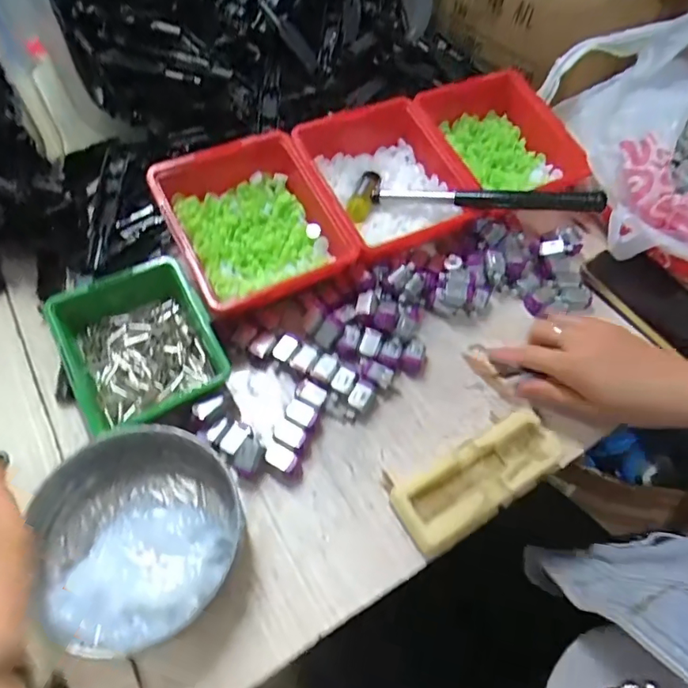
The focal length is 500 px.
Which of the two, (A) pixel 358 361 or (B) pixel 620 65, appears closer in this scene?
(A) pixel 358 361

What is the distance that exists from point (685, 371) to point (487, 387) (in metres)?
0.147

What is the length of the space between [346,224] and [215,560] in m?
0.301

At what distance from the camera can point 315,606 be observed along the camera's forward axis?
344 millimetres

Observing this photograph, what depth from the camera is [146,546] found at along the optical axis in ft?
1.116

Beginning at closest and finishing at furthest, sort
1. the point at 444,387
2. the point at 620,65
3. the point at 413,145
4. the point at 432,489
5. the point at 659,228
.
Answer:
1. the point at 432,489
2. the point at 444,387
3. the point at 659,228
4. the point at 413,145
5. the point at 620,65

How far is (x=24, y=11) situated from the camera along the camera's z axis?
46.7 centimetres

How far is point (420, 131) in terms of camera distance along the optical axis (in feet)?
1.750

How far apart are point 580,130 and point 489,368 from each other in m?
0.334

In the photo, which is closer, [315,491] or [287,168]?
[315,491]

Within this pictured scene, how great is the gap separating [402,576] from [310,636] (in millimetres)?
75

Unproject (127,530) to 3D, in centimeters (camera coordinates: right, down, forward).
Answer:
(-15.1, 13.0, 35.0)

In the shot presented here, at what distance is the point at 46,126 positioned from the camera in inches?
19.92

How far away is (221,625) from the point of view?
0.333m

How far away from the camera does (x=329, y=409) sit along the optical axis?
1.379 ft

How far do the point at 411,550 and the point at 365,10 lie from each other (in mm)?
668

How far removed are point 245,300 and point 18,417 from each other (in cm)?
21.0

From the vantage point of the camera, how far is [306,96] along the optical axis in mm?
639

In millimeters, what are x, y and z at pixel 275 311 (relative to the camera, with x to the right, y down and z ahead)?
(-62, -30, 455)

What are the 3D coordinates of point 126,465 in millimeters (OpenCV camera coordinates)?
(-167, 93, 383)

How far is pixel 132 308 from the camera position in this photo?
0.431 m

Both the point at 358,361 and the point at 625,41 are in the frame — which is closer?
the point at 358,361

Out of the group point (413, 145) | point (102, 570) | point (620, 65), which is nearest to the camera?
point (102, 570)
